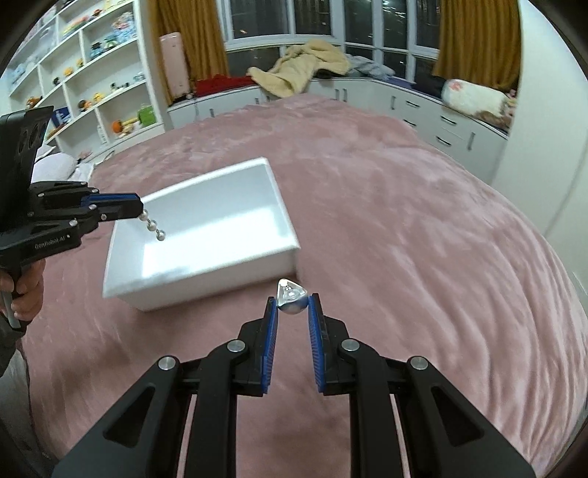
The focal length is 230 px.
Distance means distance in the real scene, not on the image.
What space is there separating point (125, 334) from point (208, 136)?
778mm

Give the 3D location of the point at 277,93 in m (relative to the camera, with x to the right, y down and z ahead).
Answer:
(-0.124, -1.114, 1.391)

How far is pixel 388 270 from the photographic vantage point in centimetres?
32.3

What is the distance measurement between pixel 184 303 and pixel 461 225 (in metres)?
0.527

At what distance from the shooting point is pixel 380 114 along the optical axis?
64.2cm

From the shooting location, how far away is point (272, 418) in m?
0.203

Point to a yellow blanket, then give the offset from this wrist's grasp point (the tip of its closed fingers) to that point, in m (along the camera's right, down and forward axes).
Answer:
(304, 64), offset (0.085, -1.535, 1.315)

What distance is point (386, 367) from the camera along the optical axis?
0.068 meters

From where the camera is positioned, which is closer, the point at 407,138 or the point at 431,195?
the point at 431,195

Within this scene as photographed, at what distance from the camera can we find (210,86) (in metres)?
1.333

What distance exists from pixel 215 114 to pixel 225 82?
0.990ft

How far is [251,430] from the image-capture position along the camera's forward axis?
0.192 meters

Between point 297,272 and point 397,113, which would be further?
point 397,113

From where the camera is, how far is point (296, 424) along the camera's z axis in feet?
0.646

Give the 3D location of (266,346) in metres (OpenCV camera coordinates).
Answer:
(-0.011, 0.039, 0.080)

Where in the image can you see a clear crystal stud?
(291, 294)

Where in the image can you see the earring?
[152,225]

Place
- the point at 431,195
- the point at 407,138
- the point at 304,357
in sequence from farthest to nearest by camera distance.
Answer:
the point at 407,138 > the point at 431,195 > the point at 304,357

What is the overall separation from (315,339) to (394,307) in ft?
0.780

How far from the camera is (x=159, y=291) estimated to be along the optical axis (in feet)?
0.885
